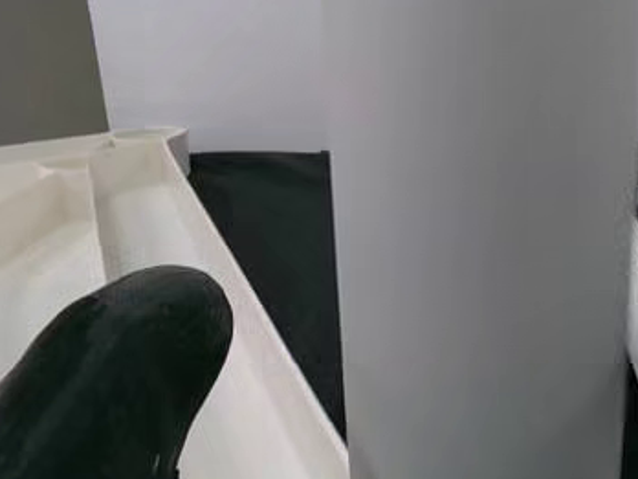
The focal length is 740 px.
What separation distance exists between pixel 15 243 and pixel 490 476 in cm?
39.6

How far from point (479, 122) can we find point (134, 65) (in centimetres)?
52.4

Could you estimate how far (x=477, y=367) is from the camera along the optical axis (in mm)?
88

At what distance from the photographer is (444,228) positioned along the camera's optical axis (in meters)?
0.084

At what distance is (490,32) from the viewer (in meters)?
0.076

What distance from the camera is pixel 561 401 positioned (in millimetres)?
91

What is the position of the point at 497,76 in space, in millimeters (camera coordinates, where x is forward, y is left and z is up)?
(77, -19, 17)

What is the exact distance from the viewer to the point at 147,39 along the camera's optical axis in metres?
0.557

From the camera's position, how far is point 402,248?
8.7cm

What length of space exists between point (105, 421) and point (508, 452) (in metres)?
0.048

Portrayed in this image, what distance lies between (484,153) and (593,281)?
24 millimetres

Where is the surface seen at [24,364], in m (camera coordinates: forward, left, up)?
(0.074, 0.028, -0.012)

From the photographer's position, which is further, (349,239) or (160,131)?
(160,131)

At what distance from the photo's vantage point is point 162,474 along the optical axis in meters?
0.081

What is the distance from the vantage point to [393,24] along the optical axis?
0.079 meters

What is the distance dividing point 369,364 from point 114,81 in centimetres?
52.3

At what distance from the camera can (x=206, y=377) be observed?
0.300ft

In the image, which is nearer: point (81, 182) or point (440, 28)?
point (440, 28)

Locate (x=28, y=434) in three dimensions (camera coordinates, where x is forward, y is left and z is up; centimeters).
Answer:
(6.5, 2.4, -1.6)
